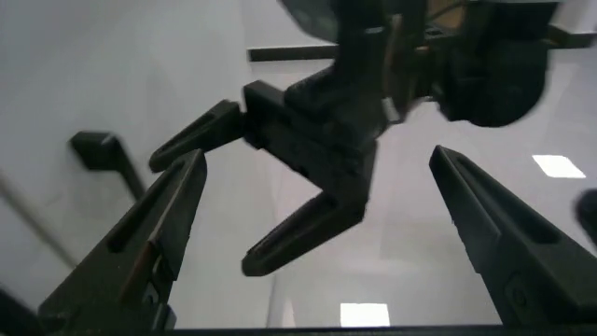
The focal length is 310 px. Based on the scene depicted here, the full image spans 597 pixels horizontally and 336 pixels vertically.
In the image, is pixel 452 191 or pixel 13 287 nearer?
pixel 452 191

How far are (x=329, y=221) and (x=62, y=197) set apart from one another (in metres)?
0.161

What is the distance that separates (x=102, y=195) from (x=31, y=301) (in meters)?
0.074

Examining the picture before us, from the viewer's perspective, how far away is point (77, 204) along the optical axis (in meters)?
0.196

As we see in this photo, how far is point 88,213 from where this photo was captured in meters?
0.203

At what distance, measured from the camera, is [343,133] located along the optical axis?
6.04 inches

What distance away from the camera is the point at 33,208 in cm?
16.5

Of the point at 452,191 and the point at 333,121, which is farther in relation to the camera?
the point at 333,121

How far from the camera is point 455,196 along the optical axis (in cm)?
10.3

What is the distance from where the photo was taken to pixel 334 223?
169mm

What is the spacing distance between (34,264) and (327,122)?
17.8 cm

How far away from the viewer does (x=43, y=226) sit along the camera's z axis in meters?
0.172

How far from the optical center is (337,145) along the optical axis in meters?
0.155

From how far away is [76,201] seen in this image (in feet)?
0.636

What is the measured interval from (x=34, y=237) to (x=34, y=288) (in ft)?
0.094

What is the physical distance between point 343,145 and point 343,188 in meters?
0.024

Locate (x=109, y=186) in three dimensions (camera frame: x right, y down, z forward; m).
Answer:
(-0.138, 0.010, 0.223)

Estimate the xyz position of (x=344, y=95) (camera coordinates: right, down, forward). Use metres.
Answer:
(0.024, -0.039, 0.155)

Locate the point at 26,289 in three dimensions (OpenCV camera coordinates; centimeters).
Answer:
(-14.7, 6.4, 16.4)
